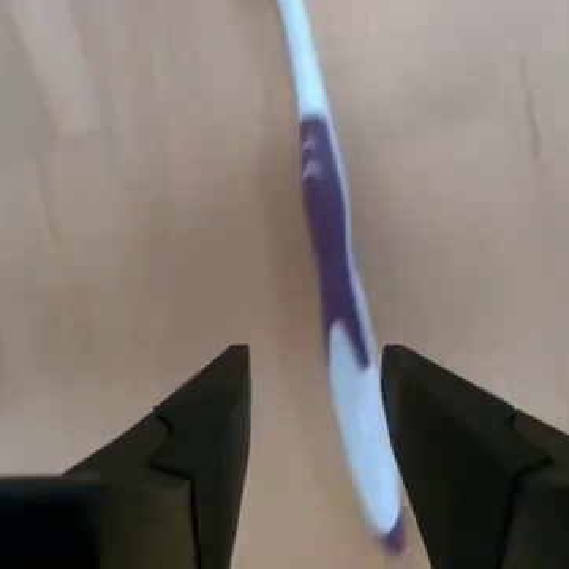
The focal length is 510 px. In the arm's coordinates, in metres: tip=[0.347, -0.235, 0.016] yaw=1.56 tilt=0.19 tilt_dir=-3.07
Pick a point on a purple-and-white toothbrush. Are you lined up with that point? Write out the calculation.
Purple-and-white toothbrush: at (323, 271)
Spot straight below the gripper: (317, 336)
Offset right in the image ≈ 0.001 m
Offset up in the image ≈ 0.017 m
Image right, in the arm's axes = (cos(yaw), sin(yaw)) = (cos(1.56), sin(1.56)) = (0.011, 1.000)
Image up, in the arm's axes = (-sin(yaw), cos(yaw)) = (-1.000, 0.011)
Move = offset right · image right + offset up · image up = 0.001 · (0.011, 1.000) + 0.017 · (-1.000, 0.011) = (-0.017, 0.001) m
Goal = tip + move = (0.347, -0.235) + (-0.017, 0.001) = (0.330, -0.234) m
Length of the move = √((-0.017)² + 0.001²) = 0.017 m
Lined up (within 0.02 m)? 0.017 < 0.02, so yes
